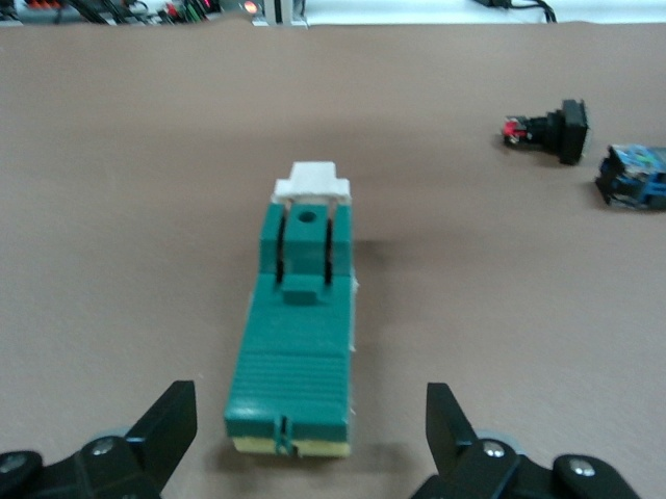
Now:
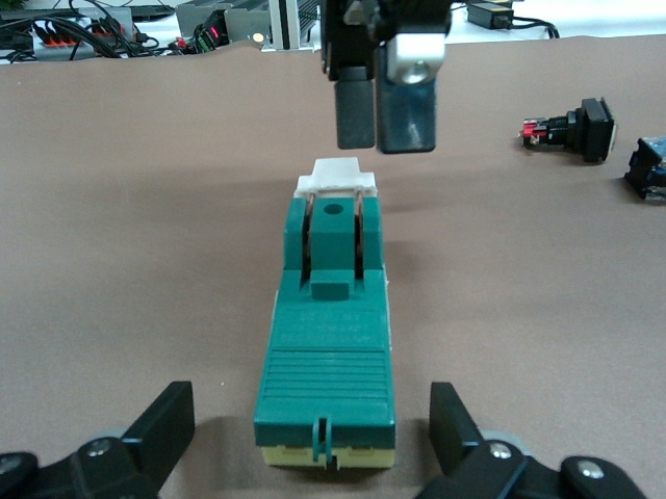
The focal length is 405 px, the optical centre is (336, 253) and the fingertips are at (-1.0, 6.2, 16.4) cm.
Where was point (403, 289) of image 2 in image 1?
[371, 290]
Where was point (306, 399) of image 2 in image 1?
[271, 398]
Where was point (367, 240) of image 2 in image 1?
[337, 249]
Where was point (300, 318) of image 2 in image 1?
[270, 322]
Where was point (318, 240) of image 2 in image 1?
[292, 247]
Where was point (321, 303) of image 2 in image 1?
[290, 308]
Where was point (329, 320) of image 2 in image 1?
[296, 325]
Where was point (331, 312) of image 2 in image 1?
[299, 317]
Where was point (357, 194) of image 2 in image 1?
[331, 202]
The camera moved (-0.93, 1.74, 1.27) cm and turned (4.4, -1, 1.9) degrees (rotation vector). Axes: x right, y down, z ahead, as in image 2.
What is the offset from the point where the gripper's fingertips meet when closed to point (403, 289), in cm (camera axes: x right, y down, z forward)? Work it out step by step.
Same point in image 1: (371, 290)
Lens distortion: small
Without the rotation = (371, 290) rotated by (-4.4, 1, -1.9) degrees = (380, 320)
Shift in y = 320 - 289 = 31 px
Pixels from centre = 320 - 253 = 67 px
Depth = (focal length · move down - pixels from centre · move ahead) / shift = (405 · 1.74 - 67 · 1.27) / 31 = (704.7 - 85.09) / 31 = 619.61 / 31 = 20.0 cm
Right of the camera = (x - centre x) · depth / focal length = (403 - 336) · 20.0 / 405 = 3.3 cm
Down from the camera = (y - centre y) · depth / focal length = (289 - 253) · 20.0 / 405 = 1.8 cm
From the fingertips = (right, down, depth) - fingertips = (3.3, 1.8, 20.0) - (-1.0, 6.2, 16.4) = (4.3, -4.4, 3.6) cm
Between the fingers? no
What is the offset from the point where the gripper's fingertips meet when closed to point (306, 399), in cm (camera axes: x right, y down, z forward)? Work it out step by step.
Same point in image 1: (271, 398)
Lens distortion: small
Without the rotation = (271, 398) rotated by (-4.4, 1, -1.9) degrees = (282, 436)
Shift in y = 436 - 399 = 37 px
Pixels from centre = 436 - 253 = 183 px
Depth = (focal length · move down - pixels from centre · move ahead) / shift = (405 · 1.74 - 183 · 1.27) / 37 = (704.7 - 232.41) / 37 = 472.29 / 37 = 12.8 cm
Right of the camera = (x - centre x) · depth / focal length = (306 - 336) · 12.8 / 405 = -0.9 cm
Down from the camera = (y - centre y) · depth / focal length = (399 - 253) · 12.8 / 405 = 4.6 cm
From the fingertips = (right, down, depth) - fingertips = (-0.9, 4.6, 12.8) - (-1.0, 6.2, 16.4) = (0.1, -1.6, -3.6) cm
Between the fingers? no
